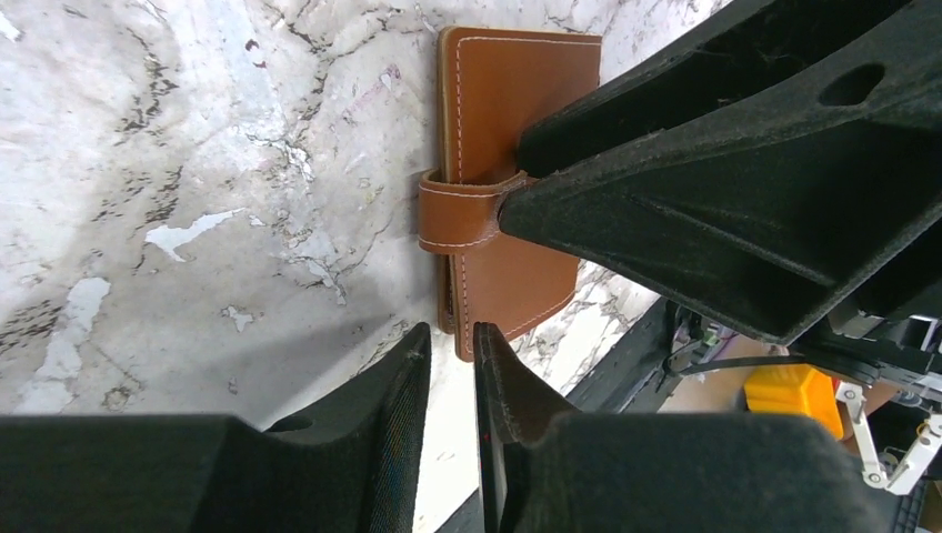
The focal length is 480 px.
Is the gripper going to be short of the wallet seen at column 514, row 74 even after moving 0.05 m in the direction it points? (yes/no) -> yes
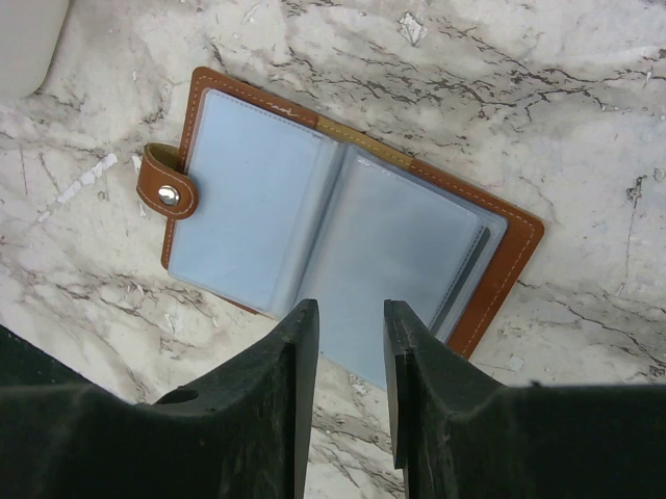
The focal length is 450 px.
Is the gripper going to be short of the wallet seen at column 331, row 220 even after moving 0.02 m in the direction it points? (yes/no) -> yes
